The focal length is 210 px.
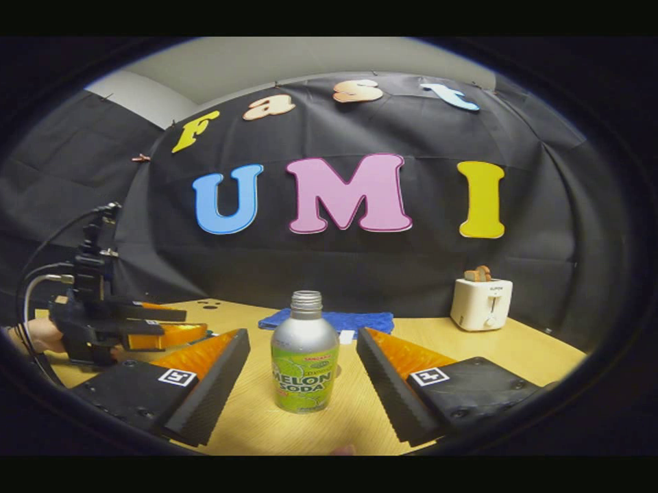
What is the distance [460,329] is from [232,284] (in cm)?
78.2

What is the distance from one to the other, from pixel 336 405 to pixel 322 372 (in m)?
0.098

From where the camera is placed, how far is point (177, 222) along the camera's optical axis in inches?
26.97

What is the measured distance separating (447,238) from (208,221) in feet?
2.707

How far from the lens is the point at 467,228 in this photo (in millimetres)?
530

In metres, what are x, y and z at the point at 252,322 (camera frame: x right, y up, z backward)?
(-0.212, -0.242, -0.522)

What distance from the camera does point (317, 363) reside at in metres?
0.166

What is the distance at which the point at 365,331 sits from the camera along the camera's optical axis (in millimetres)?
136

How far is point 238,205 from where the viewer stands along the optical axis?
65.8 cm

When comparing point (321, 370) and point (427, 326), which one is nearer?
point (321, 370)

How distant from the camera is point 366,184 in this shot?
57.9cm

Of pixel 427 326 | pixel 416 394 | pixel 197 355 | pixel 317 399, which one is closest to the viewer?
pixel 416 394

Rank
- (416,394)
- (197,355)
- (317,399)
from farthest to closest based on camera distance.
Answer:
(317,399)
(197,355)
(416,394)

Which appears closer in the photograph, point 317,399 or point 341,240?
point 317,399

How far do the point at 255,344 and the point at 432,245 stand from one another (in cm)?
55.8

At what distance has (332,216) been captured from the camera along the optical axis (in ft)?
1.982

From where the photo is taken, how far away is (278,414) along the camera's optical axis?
0.528ft

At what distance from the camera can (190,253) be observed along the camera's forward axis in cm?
71.7

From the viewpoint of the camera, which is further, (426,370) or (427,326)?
(427,326)

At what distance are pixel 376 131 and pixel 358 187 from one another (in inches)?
9.95

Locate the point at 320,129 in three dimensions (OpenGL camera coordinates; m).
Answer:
(-0.012, 0.450, -0.586)

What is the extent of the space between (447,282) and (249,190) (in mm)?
729

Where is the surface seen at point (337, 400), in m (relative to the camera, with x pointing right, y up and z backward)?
(0.022, -0.234, -0.202)
